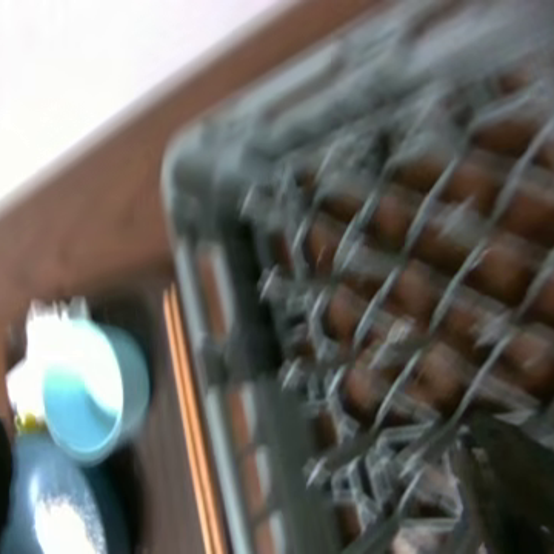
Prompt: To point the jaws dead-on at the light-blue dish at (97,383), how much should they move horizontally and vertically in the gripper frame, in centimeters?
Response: left by 13.3 cm, then down by 23.7 cm

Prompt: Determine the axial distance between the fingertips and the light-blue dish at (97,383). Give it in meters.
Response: 0.338 m

